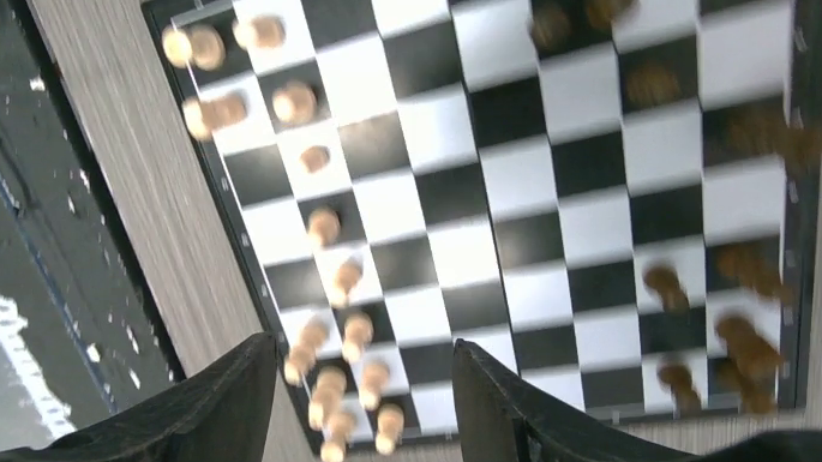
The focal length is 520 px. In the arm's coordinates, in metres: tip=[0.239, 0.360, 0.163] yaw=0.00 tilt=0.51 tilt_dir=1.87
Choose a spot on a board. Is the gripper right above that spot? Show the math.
Board: at (515, 186)
Spot straight below the gripper: (405, 226)
Error right in the picture ≈ 0.052 m
Error up in the picture ≈ 0.023 m
Picture right, in the arm's axes = (cos(yaw), sin(yaw)) = (cos(0.00), sin(0.00)) = (1.000, 0.000)
Picture up, in the arm's axes = (-sin(yaw), cos(yaw)) = (0.000, 1.000)
Move = error right · picture right + error up · picture up = 0.052 · (1.000, 0.000) + 0.023 · (0.000, 1.000) = (0.052, 0.023) m
Target = tip + move = (0.239, 0.360) + (0.052, 0.023) = (0.291, 0.383) m
Distance to move = √(0.052² + 0.023²) = 0.057 m
Lined up (within 0.02 m)? 0.057 ≥ 0.02, so no
